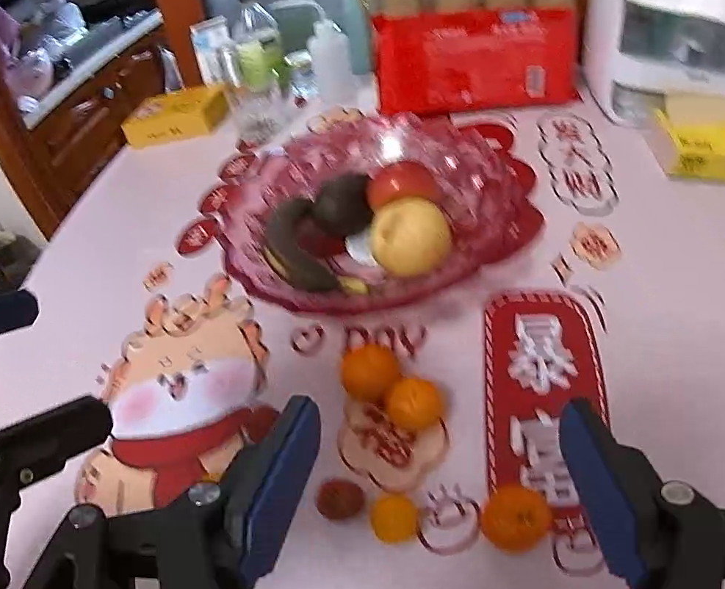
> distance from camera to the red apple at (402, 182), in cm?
40.4
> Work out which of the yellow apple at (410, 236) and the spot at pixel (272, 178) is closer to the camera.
yellow apple at (410, 236)
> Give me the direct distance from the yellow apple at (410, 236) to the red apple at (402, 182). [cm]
7.2
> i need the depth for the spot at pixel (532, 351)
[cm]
34.0
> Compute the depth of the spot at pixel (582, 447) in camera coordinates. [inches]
3.6
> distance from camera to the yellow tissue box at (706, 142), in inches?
15.7
